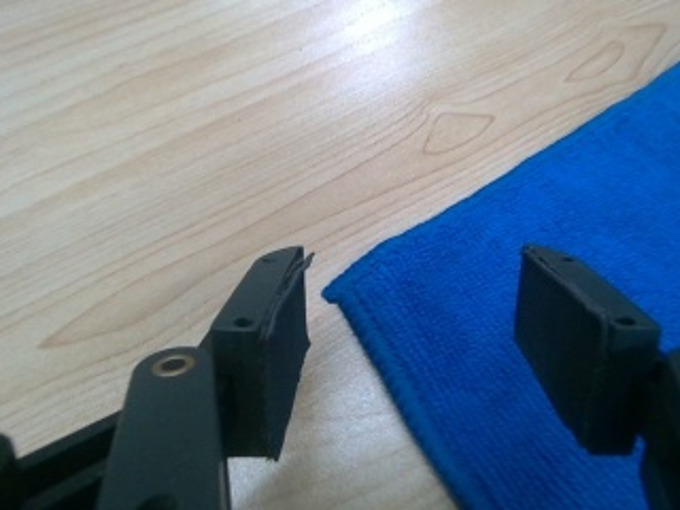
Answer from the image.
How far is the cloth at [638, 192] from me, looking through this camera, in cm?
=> 14.2 centimetres
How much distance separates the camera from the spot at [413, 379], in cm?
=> 11.9 centimetres
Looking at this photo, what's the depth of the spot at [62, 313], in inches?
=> 5.1 inches
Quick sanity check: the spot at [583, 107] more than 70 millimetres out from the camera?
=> yes
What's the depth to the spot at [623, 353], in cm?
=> 6.5 centimetres
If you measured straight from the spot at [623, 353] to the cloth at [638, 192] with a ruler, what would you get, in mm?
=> 100 millimetres
